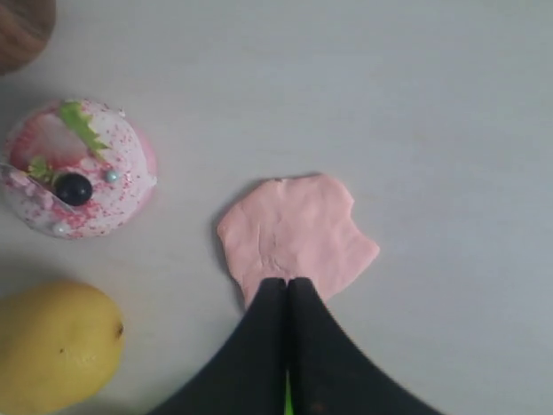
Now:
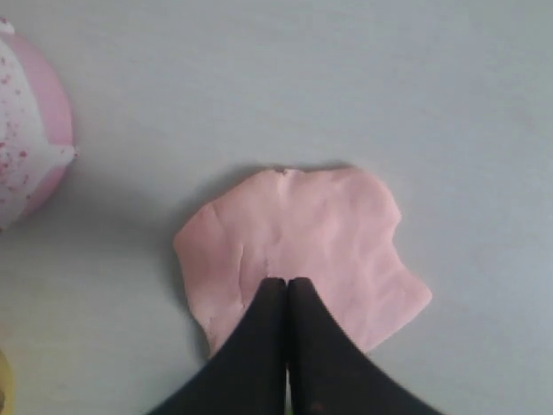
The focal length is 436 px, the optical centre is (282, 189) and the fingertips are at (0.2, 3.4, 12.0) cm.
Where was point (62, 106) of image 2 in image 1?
[151, 153]
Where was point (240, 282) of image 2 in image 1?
[259, 248]
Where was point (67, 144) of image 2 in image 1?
[154, 174]
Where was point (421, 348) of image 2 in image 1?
[377, 284]
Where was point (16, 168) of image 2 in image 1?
[134, 184]
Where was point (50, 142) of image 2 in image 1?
[148, 172]
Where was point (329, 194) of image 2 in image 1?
[309, 191]
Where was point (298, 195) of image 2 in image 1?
[290, 193]
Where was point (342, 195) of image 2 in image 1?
[316, 191]
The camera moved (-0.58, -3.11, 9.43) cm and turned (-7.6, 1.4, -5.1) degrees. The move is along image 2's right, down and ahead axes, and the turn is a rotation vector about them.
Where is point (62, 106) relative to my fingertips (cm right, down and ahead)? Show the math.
In image 1: (151, 153)
Lens distortion: small
With the camera's turn undone = (151, 153) rotated by (7.6, -1.4, 5.1) degrees = (143, 81)
Shift in x = 143 - 62 = 81 px
Pixels from centre = 143 - 282 = -139 px
Depth = (focal length * move right - pixels from centre * move ahead) / shift = (436 * (-0.58) - (-139) * 9.43) / 81 = (-252.88 - (-1310.77)) / 81 = 1057.89 / 81 = 13.1 cm
Right of the camera = (x - centre x) * depth / focal length = (62 - 282) * 13.1 / 436 = -6.6 cm
Down from the camera = (y - centre y) * depth / focal length = (106 - 189) * 13.1 / 436 = -2.5 cm
Offset = (right, down, depth) - fingertips = (-6.6, -2.5, 13.1) - (0.2, 3.4, 12.0) = (-6.8, -5.9, 1.1) cm
If I closed now, would that point be between the fingertips? no
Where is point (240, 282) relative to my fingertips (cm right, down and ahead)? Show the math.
In image 1: (259, 248)
Lens distortion: small
With the camera's turn undone = (259, 248) rotated by (7.6, -1.4, 5.1) degrees = (246, 187)
Shift in y = 187 - 282 = -95 px
Pixels from centre = 187 - 189 = -2 px
Depth = (focal length * move down - pixels from centre * move ahead) / shift = (436 * (-3.11) - (-2) * 9.43) / (-95) = (-1355.96 - (-18.86)) / (-95) = -1337.1 / (-95) = 14.1 cm
Right of the camera = (x - centre x) * depth / focal length = (240 - 282) * 14.1 / 436 = -1.4 cm
Down from the camera = (y - centre y) * depth / focal length = (282 - 189) * 14.1 / 436 = 3.0 cm
Offset = (right, down, depth) - fingertips = (-1.4, 3.0, 14.1) - (0.2, 3.4, 12.0) = (-1.6, -0.4, 2.1) cm
If I closed now, would that point be between the fingertips? no
